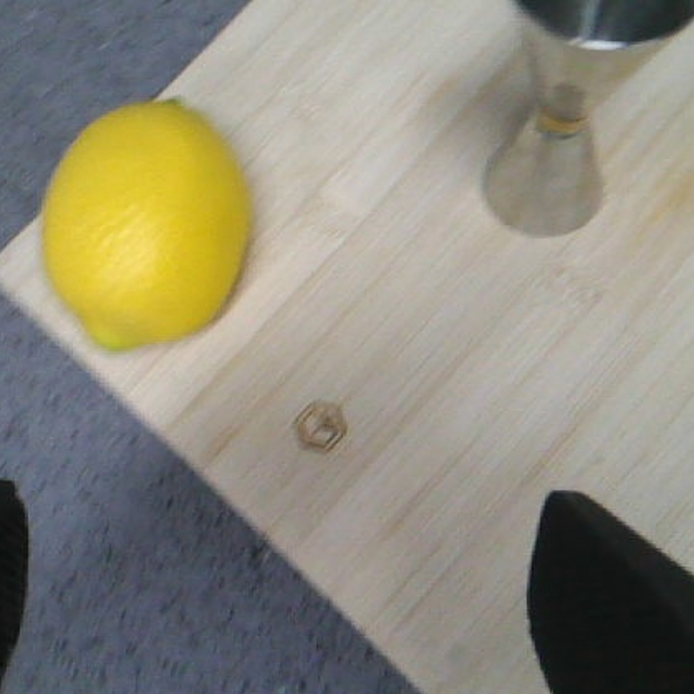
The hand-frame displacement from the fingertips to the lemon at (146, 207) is 3.8 cm to the left, 1.6 cm up and 13.8 cm forward.
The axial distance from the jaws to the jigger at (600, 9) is 10.3 cm.
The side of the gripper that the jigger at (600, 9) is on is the right.
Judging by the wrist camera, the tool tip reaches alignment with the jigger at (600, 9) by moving up.
